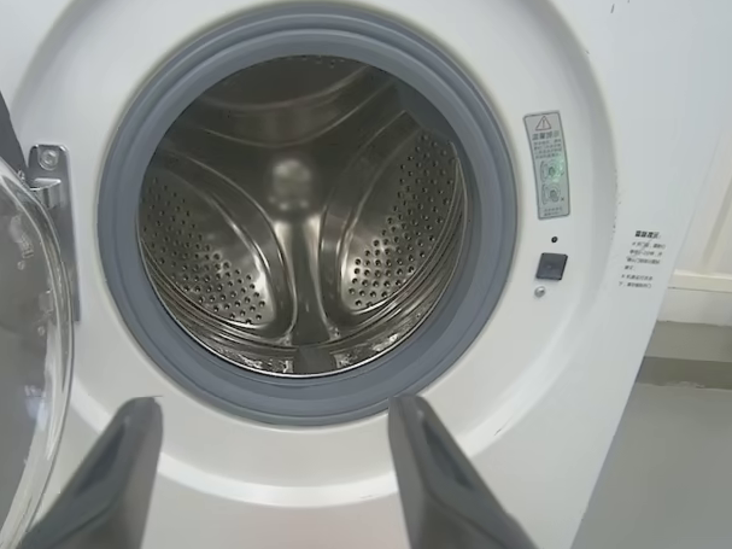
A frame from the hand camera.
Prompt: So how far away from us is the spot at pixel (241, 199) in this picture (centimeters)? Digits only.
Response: 84.7

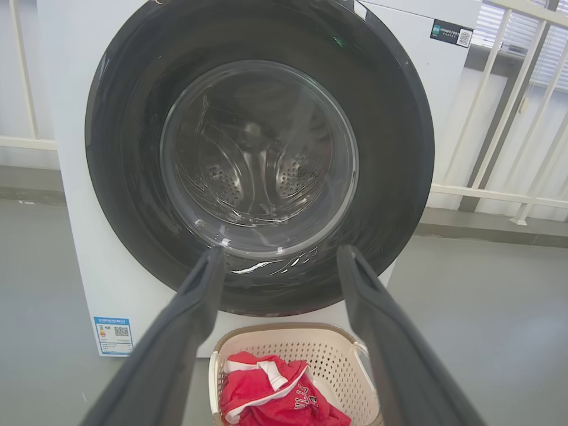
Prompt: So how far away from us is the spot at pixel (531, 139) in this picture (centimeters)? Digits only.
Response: 153.1

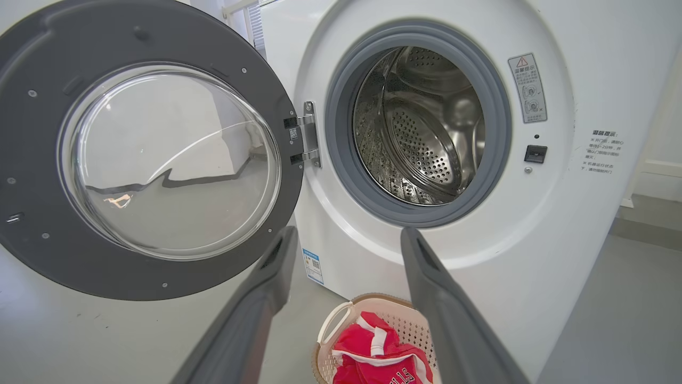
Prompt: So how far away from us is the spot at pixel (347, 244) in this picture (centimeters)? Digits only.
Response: 64.6

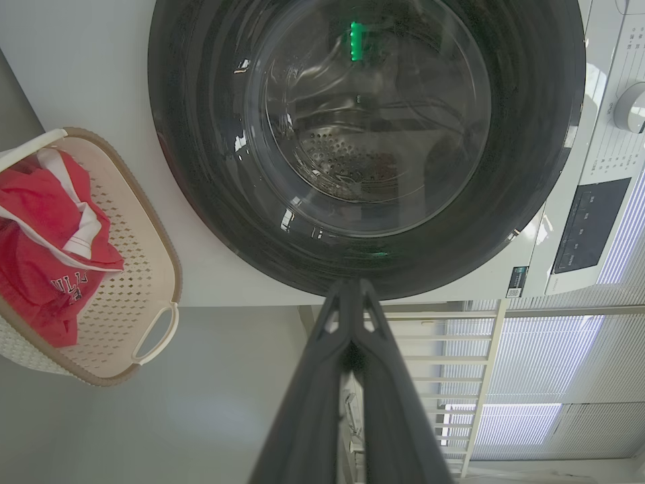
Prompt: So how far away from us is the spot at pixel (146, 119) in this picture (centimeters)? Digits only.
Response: 47.1

